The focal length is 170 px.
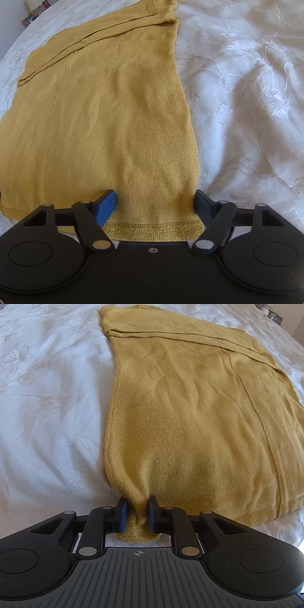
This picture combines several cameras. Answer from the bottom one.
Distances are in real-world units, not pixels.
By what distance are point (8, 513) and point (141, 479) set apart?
0.12m

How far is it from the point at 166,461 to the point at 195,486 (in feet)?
0.11

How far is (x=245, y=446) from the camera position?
0.17 m

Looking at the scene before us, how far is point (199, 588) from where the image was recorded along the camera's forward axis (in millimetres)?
42

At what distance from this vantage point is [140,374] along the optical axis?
190 mm

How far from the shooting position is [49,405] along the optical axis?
5.82 inches

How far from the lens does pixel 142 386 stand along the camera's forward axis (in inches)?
7.01

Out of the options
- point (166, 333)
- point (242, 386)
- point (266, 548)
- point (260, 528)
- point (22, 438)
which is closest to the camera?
point (266, 548)

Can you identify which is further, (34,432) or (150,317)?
(150,317)

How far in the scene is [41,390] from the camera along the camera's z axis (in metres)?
0.16

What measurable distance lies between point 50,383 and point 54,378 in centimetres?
1.1

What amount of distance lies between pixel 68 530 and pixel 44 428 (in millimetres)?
104

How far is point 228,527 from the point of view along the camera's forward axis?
0.08 m

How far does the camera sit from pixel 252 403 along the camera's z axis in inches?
8.49

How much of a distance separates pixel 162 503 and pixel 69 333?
0.30m

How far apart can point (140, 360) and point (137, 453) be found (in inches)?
5.67

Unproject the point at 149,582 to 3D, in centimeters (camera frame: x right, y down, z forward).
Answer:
(0.0, 4.0, 4.5)

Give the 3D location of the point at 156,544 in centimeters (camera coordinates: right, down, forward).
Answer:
(0.5, 7.0, 12.6)

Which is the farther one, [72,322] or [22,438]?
[72,322]

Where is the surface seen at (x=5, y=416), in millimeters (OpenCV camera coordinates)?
(-146, -42, 124)

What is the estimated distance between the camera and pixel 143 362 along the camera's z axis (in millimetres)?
208

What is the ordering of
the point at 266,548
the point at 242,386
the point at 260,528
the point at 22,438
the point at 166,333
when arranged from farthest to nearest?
the point at 166,333, the point at 242,386, the point at 260,528, the point at 22,438, the point at 266,548

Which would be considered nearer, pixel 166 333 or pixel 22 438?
pixel 22 438
